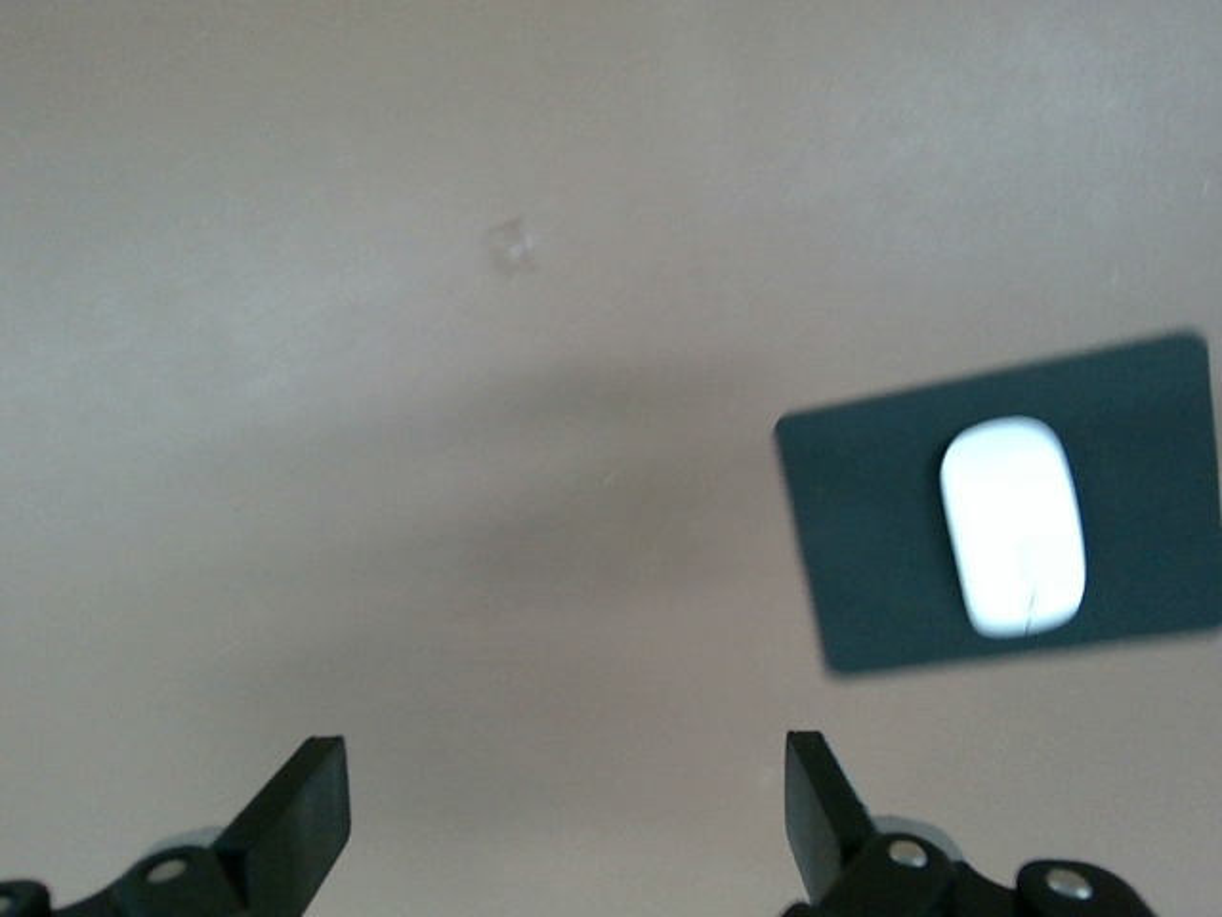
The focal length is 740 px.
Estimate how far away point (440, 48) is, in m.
0.38
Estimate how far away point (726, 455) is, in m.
0.41
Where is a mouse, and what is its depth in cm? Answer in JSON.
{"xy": [1007, 478], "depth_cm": 36.7}
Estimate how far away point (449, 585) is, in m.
0.47
